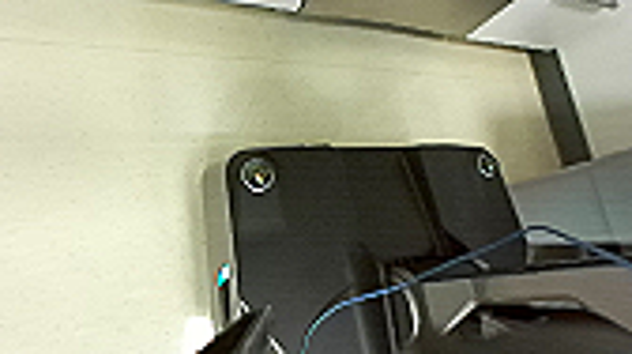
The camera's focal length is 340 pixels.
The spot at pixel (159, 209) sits 78.2 cm from the camera.
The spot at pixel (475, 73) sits 131.9 cm from the camera.
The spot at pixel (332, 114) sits 101.2 cm from the camera.
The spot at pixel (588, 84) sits 126.3 cm from the camera.
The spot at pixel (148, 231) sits 76.3 cm from the camera.
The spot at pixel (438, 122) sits 118.1 cm from the camera.
